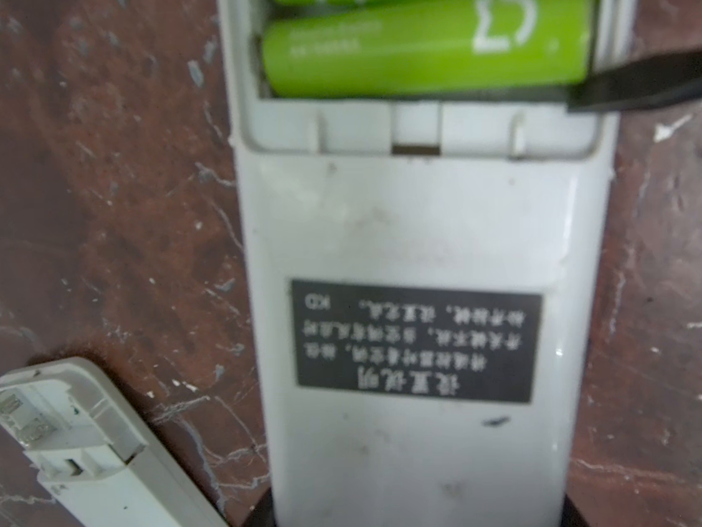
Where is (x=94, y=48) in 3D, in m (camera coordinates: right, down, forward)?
(-0.053, -0.042, 0.100)

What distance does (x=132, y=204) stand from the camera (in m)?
0.117

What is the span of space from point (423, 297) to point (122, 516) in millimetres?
162

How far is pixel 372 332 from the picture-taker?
63 mm

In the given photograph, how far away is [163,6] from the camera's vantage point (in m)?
0.089

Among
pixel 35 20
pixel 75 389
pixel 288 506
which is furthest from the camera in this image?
pixel 75 389

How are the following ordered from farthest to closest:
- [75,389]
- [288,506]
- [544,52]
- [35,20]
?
[75,389] → [35,20] → [288,506] → [544,52]

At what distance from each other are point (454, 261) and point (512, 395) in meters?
0.022

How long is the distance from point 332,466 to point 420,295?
0.032 m

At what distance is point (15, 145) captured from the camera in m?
0.124

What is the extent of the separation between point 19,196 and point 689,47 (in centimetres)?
16.0

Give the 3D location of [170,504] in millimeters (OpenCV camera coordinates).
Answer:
(-63, 82, 165)

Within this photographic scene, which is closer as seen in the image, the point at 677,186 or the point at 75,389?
the point at 677,186

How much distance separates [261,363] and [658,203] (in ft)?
0.237

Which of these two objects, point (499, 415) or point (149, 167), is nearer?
point (499, 415)

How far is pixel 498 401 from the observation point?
2.39 inches

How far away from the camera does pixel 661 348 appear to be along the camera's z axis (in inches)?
3.01

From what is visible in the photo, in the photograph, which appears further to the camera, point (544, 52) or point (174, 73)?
point (174, 73)

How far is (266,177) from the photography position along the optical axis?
0.200 ft

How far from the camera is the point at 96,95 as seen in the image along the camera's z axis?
0.346ft

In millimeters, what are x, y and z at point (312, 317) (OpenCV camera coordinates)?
(-5, 8, 65)

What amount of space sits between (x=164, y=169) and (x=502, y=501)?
98 millimetres

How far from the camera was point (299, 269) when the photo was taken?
63 millimetres
